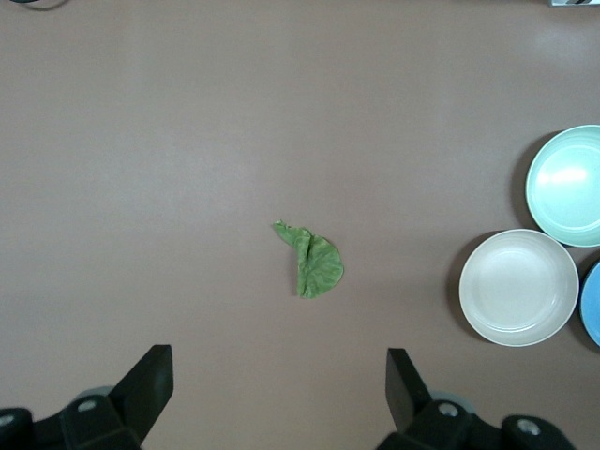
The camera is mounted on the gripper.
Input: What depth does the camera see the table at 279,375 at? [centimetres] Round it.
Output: 64 centimetres.
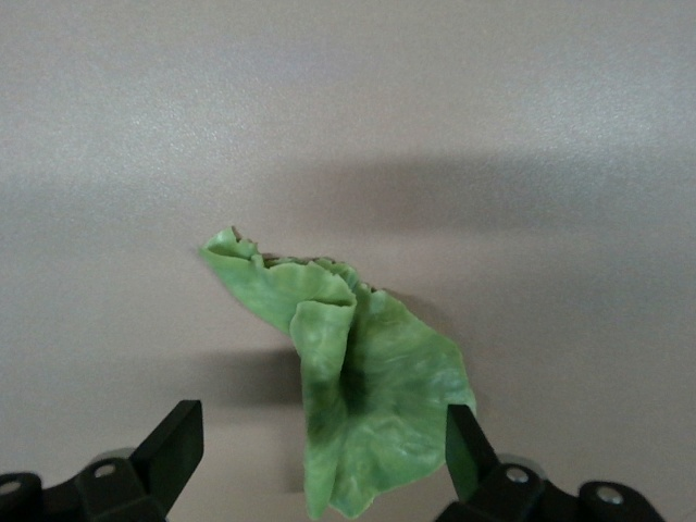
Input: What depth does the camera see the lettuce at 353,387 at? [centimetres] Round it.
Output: 19 centimetres.
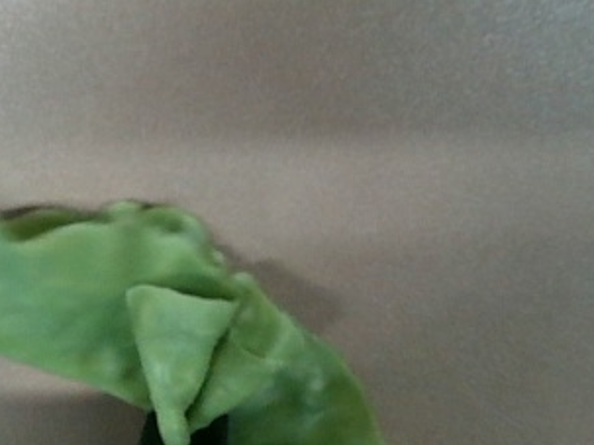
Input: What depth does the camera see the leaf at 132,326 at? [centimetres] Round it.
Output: 14 centimetres.
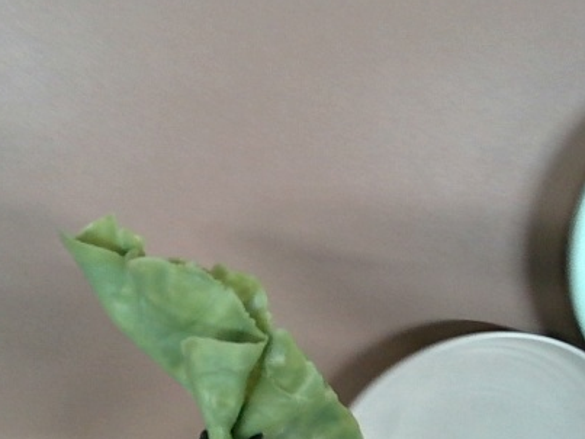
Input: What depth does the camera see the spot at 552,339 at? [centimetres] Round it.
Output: 30 centimetres.
